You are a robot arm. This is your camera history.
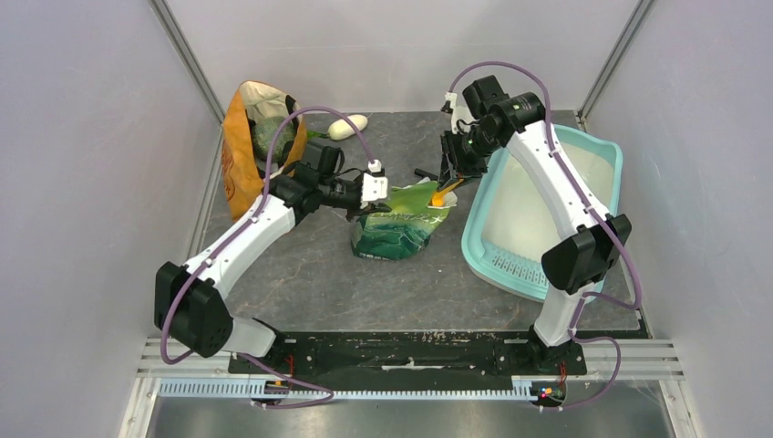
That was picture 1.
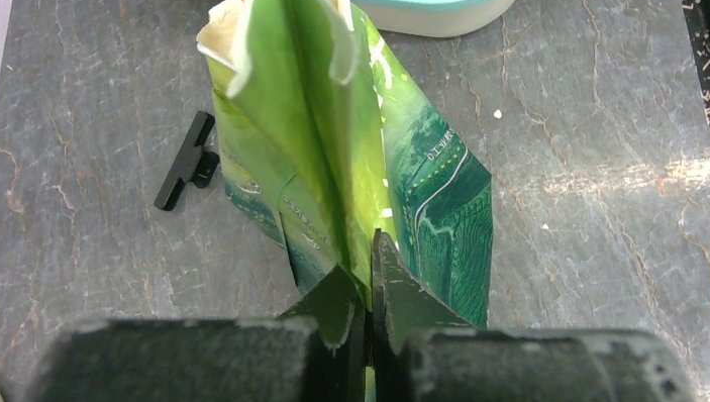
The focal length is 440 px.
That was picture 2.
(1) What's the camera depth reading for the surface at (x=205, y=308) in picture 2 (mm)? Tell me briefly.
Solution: About 393 mm from the camera.
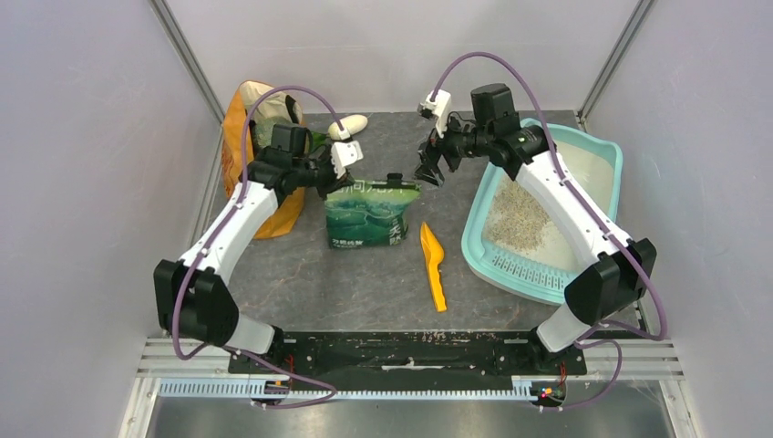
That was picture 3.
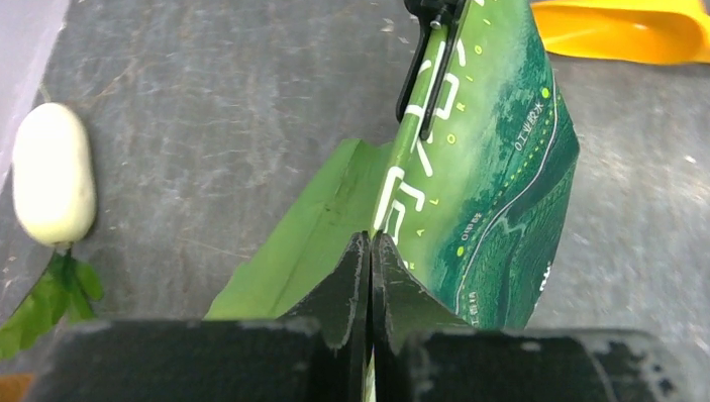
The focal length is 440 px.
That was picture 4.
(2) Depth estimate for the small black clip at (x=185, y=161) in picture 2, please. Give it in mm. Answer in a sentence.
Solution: The depth is 412 mm.
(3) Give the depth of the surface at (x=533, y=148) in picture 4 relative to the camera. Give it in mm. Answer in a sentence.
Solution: It's about 201 mm away.
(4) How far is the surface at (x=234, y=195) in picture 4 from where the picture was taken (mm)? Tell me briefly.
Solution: Approximately 386 mm.
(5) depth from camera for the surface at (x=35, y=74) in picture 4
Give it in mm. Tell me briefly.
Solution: 453 mm or so.
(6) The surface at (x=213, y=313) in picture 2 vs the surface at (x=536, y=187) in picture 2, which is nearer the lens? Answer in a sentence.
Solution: It looks like the surface at (x=536, y=187) in picture 2 is nearer.
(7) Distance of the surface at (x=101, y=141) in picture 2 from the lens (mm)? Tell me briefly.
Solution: Roughly 462 mm.
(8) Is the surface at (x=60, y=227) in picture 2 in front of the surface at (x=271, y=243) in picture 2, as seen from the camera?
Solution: no
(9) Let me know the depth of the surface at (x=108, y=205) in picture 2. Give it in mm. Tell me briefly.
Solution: Maybe 444 mm.
